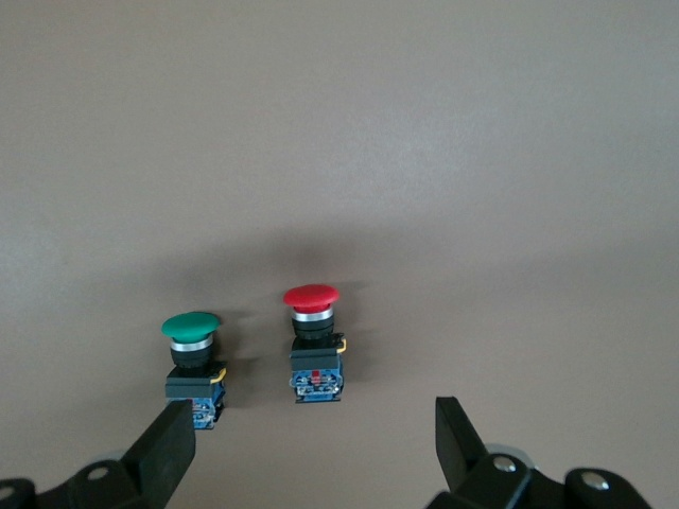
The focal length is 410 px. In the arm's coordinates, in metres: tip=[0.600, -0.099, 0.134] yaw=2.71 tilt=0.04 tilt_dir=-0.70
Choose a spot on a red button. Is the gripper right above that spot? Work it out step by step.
Red button: pixel (315, 339)
Where the gripper would land: (330, 322)
Gap right in the picture ≈ -0.011 m
Gap up in the picture ≈ -0.014 m
Picture right, in the arm's axes = (cos(yaw), sin(yaw)) = (cos(2.71), sin(2.71)) = (-0.908, 0.418)
Picture up, in the arm's axes = (-sin(yaw), cos(yaw)) = (-0.418, -0.908)
Move = gap right × picture right + gap up × picture up = -0.011 × (-0.908, 0.418) + (-0.014) × (-0.418, -0.908) = (0.016, 0.008) m
New position = tip + move = (0.600, -0.099) + (0.016, 0.008) = (0.616, -0.091) m
Length of the move = √(0.016² + 0.008²) = 0.018 m
Lined up (within 0.02 m)? 0.018 < 0.02, so yes
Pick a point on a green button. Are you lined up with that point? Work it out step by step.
Green button: pixel (192, 355)
Where the gripper would land: (330, 322)
Gap right in the picture ≈ -0.097 m
Gap up in the picture ≈ -0.023 m
Picture right, in the arm's axes = (cos(yaw), sin(yaw)) = (cos(2.71), sin(2.71)) = (-0.908, 0.418)
Picture up, in the arm's axes = (-sin(yaw), cos(yaw)) = (-0.418, -0.908)
Move = gap right × picture right + gap up × picture up = -0.097 × (-0.908, 0.418) + (-0.023) × (-0.418, -0.908) = (0.098, -0.020) m
New position = tip + move = (0.600, -0.099) + (0.098, -0.020) = (0.698, -0.119) m
Length of the move = √(0.098² + (-0.020)²) = 0.100 m
Lined up (within 0.02 m)? 0.100 ≥ 0.02, so no
